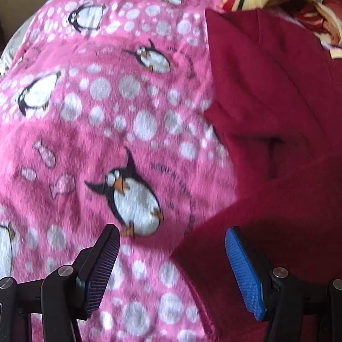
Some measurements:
Given 0.4 metres, is the sweater seen at [314, 146] nearer the camera than that? Answer in JSON. Answer: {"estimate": true}
Is the surface at [302, 25] set back farther from the camera than the pink penguin blanket seen at [70, 146]? Answer in JSON. Answer: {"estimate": true}
What's the camera-distance offset of the surface at [250, 77] beyond the surface at [145, 246]? [metres] Roughly is fine. Answer in JSON. Answer: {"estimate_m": 0.04}
Does the camera see the surface at [219, 21] from a shorter distance than the surface at [143, 280]? Answer in JSON. Answer: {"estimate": false}
Tell me the distance from the viewpoint to the surface at [223, 129]. [metres] Roughly is fine. Answer in JSON. Answer: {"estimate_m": 0.17}
Camera distance of the surface at [99, 179]? [metres] Roughly is fine. Answer in JSON. Answer: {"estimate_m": 0.14}
